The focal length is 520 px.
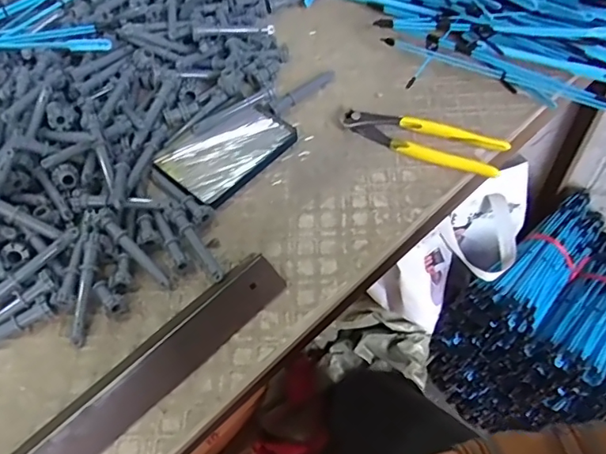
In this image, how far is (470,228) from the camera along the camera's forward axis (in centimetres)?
89.0

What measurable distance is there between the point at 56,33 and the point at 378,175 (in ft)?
1.313

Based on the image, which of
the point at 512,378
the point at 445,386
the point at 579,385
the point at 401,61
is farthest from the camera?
the point at 445,386

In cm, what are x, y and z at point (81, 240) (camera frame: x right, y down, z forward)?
(-20.0, 1.2, 46.9)

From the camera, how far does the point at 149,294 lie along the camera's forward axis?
0.458 m

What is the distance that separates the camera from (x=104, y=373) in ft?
1.369

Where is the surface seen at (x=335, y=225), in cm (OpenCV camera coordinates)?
(3.0, -0.1, 48.2)

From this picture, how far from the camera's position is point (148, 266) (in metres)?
0.460

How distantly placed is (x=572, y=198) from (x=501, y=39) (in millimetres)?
422

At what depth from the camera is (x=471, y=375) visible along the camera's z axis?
3.186 ft

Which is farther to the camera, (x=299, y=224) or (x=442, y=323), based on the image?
(x=442, y=323)

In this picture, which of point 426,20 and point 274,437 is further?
point 274,437

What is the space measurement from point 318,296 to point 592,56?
371 mm

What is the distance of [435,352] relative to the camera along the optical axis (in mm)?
1034

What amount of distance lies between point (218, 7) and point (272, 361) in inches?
17.60

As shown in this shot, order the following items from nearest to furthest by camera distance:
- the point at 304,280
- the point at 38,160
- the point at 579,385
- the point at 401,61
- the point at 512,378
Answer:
the point at 304,280 < the point at 38,160 < the point at 401,61 < the point at 579,385 < the point at 512,378

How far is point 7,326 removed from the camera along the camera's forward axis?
445mm

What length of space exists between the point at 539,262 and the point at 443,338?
24.9cm

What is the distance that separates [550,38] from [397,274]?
18.87 inches

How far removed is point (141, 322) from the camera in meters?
0.444

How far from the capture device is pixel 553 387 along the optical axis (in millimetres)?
804

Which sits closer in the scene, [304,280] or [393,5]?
[304,280]

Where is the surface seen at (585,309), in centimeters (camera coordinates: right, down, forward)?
(43.7, 12.8, 80.4)
